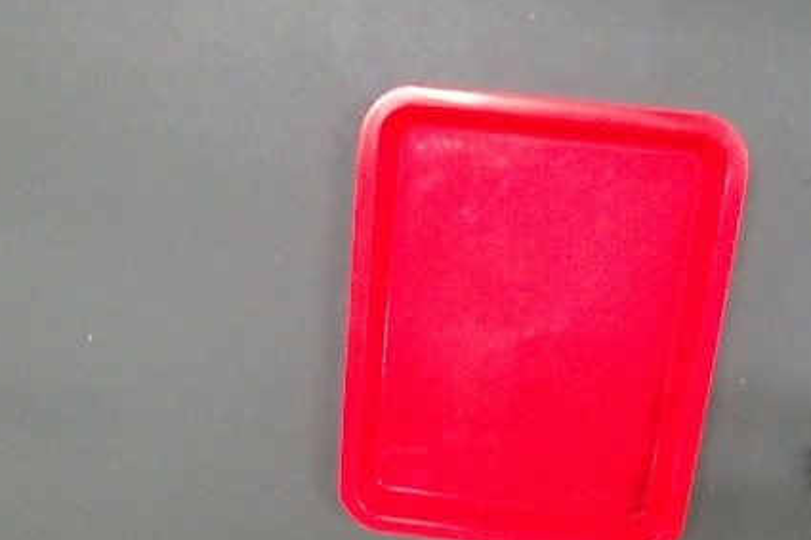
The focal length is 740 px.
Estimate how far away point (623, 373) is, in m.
0.557
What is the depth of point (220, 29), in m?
0.520
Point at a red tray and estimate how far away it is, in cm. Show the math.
Pixel: (544, 241)
Edge pixels: (352, 302), (716, 344)
Size in pixels = √((716 - 352)² + (344 - 302)²) = 366 px
True size ≈ 26.5 cm
Depth = focal length · true size / size in pixels = 740 · 26.5 / 366 = 53.6 cm
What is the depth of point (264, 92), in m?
0.528
